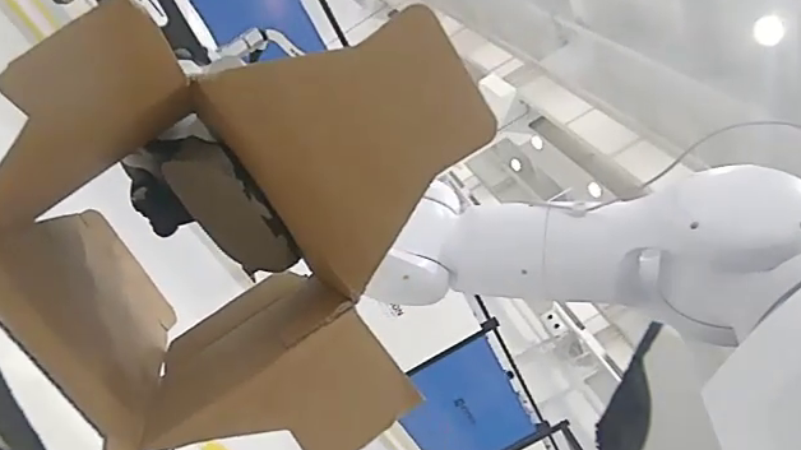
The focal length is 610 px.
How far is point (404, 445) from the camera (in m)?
4.489
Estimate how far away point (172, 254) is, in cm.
280.1
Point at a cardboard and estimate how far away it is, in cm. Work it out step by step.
Pixel: (345, 135)
Edge pixels: (50, 375), (442, 34)
Apparent size = √((442 − 50)² + (375 − 34)²) = 520 px
Physical size ≈ 13.1 cm
Distance = focal length × physical size / apparent size = 610 × 13.1 / 520 = 15.4 cm
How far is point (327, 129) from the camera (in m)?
0.152
